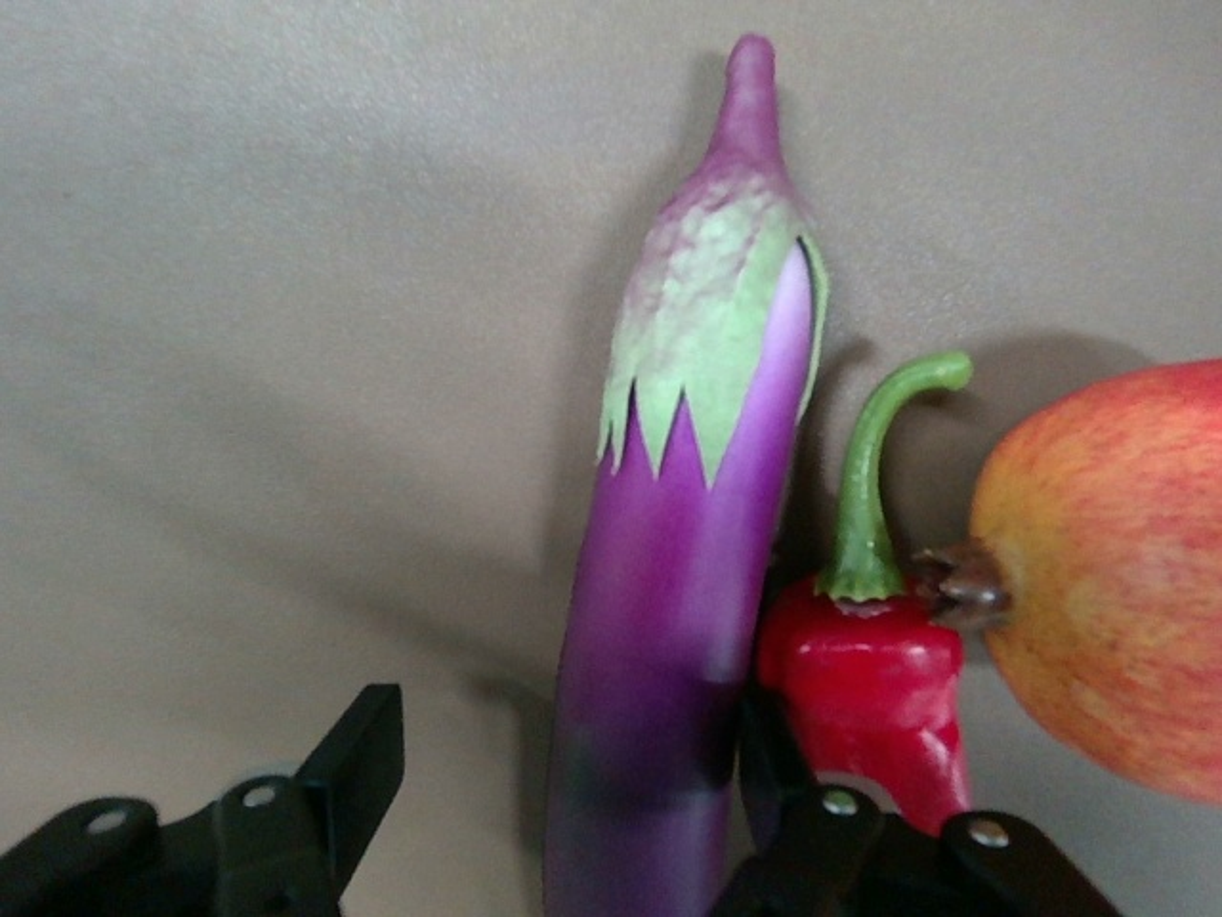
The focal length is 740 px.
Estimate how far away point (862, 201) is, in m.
0.146
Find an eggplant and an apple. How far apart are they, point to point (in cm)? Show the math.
Eggplant: at (671, 572), depth ~ 12.8 cm
Apple: at (1117, 572), depth ~ 10.9 cm
Difference across the image ~ 6.5 cm
Depth difference = 12.8 - 10.9 = 1.9 cm
Distance = sqrt(difference across the image**2 + depth difference**2) = sqrt(6.5**2 + 1.9**2) = 6.8 cm
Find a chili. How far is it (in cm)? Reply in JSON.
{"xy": [871, 671], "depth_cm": 13.7}
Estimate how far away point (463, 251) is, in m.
0.149
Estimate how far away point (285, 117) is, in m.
0.143
